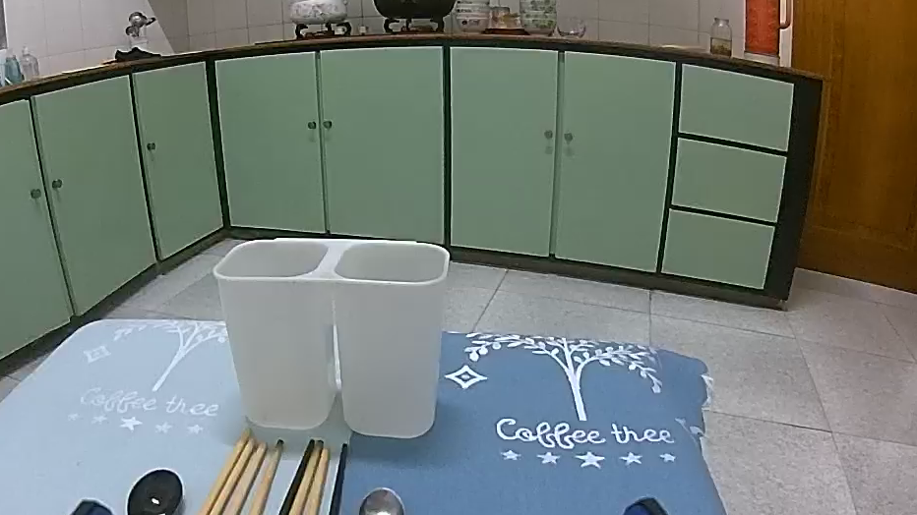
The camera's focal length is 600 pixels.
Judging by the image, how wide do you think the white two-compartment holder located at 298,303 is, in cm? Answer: Roughly 14.0 centimetres
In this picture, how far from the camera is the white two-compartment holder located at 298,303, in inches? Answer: Roughly 14.8 inches
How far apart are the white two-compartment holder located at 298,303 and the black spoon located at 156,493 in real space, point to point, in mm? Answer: Roughly 152 millimetres
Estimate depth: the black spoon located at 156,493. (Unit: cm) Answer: Roughly 35.6 centimetres
